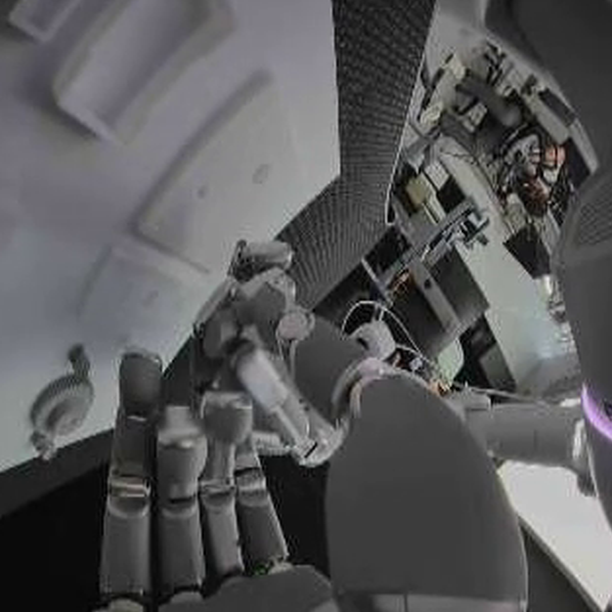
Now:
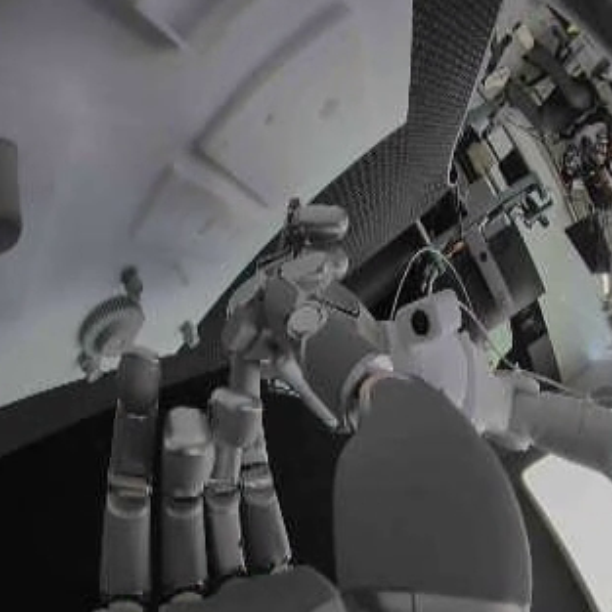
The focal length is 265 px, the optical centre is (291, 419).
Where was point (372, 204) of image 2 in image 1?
[314, 252]
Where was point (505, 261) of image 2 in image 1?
[449, 284]
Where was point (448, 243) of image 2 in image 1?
[393, 277]
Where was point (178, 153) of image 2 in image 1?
[116, 236]
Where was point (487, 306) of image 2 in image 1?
[436, 329]
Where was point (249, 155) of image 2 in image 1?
[185, 228]
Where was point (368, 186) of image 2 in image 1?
[308, 236]
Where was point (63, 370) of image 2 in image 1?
[18, 450]
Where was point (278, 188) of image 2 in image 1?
[216, 256]
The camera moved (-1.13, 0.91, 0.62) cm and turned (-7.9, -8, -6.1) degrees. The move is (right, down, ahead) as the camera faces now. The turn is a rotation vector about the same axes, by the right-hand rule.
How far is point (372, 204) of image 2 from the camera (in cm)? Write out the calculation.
In image 1: (314, 252)
Lens distortion: too large to triangulate
Depth: about 35.9 cm
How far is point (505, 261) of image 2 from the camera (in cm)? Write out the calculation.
In image 1: (449, 284)
Lens distortion: too large to triangulate
Depth: about 105.6 cm
